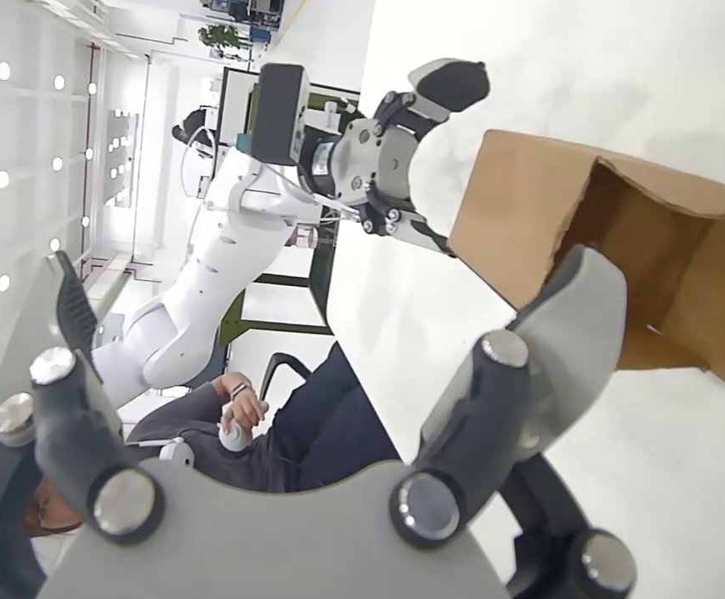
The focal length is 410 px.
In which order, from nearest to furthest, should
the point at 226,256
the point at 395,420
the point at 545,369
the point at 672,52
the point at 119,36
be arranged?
1. the point at 545,369
2. the point at 672,52
3. the point at 226,256
4. the point at 395,420
5. the point at 119,36

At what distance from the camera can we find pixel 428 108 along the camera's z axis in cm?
28.6

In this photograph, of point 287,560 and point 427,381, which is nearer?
point 287,560

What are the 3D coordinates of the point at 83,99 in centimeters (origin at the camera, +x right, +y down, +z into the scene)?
(-461.3, -324.0, 540.6)

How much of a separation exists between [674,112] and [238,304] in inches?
37.03

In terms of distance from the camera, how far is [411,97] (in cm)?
27.3

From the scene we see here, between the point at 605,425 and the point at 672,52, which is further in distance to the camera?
the point at 605,425

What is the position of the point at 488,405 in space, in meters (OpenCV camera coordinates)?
(0.021, 0.018, 0.077)

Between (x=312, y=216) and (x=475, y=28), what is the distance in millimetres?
243

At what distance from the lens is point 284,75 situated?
0.240 meters

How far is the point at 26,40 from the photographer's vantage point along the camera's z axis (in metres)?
4.046

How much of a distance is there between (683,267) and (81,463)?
0.867 ft

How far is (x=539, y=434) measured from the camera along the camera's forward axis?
85 mm

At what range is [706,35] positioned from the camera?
0.194 metres

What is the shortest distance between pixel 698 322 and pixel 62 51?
7558mm

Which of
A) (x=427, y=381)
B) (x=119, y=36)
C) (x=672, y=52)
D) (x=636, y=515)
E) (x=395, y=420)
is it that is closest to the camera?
(x=672, y=52)

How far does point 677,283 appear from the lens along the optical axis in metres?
0.223

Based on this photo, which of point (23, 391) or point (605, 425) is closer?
point (23, 391)

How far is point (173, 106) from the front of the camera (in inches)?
221.16

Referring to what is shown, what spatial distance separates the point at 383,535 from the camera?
61 millimetres

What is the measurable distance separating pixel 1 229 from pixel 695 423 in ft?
21.347

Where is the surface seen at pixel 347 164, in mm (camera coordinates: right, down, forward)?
(-13, -115, 325)

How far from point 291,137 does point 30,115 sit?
664.0 centimetres
